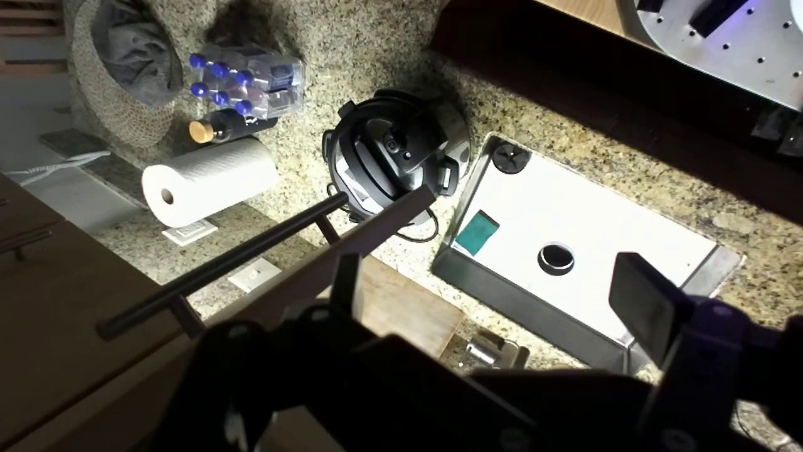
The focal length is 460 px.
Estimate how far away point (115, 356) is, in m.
0.546
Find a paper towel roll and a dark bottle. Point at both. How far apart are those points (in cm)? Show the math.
Paper towel roll: at (193, 186), depth ~ 106.4 cm
Dark bottle: at (224, 126), depth ~ 107.0 cm
Difference in the image plane ~ 15.5 cm
Depth difference = 107.0 - 106.4 = 0.6 cm
Total distance = sqrt(difference in the image plane**2 + depth difference**2) = sqrt(15.5**2 + 0.6**2) = 15.5 cm
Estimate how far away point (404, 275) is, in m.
1.222
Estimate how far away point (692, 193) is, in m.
0.842
